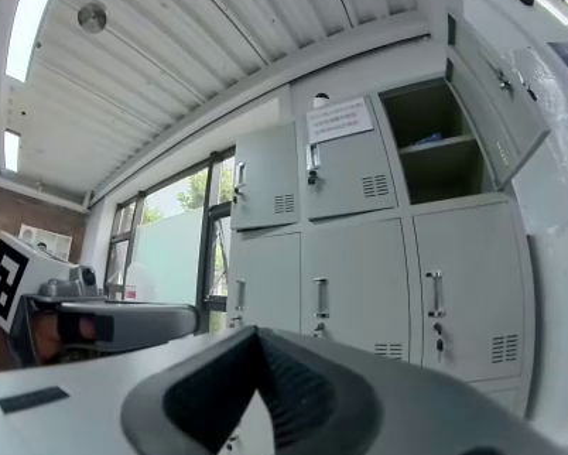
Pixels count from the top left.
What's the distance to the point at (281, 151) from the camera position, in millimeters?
764mm
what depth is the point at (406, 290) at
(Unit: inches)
19.4in
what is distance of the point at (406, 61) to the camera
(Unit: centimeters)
110.2cm
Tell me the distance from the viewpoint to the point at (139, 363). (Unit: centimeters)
5.9cm
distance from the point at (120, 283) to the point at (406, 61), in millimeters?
4001mm
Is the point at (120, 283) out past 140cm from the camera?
yep
